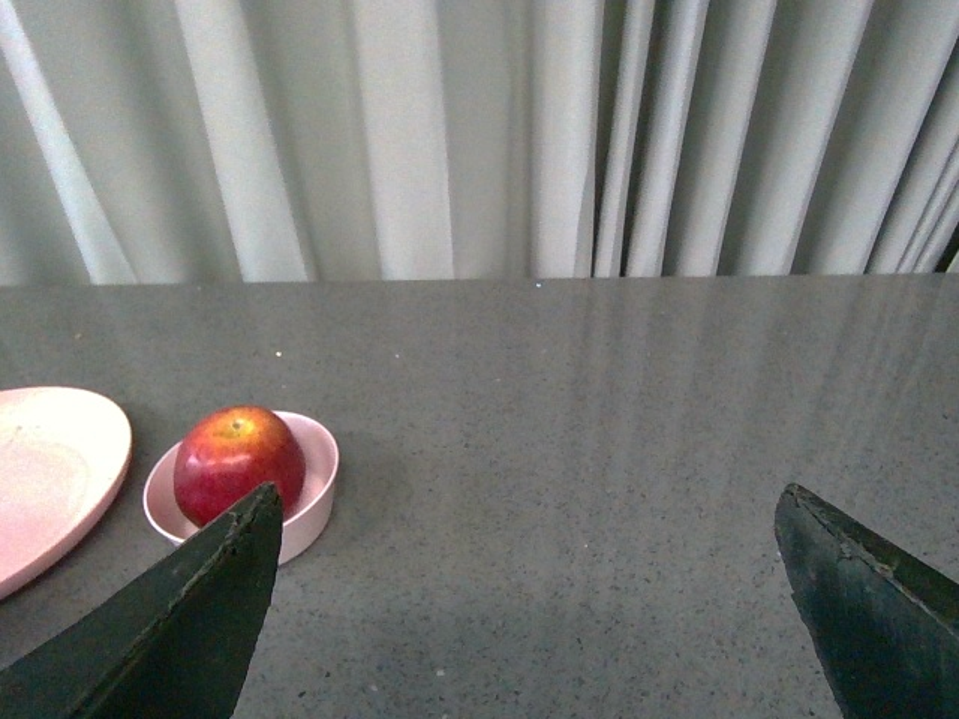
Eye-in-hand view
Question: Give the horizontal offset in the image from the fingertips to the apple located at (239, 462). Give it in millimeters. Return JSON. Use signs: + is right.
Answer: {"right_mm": -152}

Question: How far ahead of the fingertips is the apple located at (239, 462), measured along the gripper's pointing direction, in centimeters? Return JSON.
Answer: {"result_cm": 20.1}

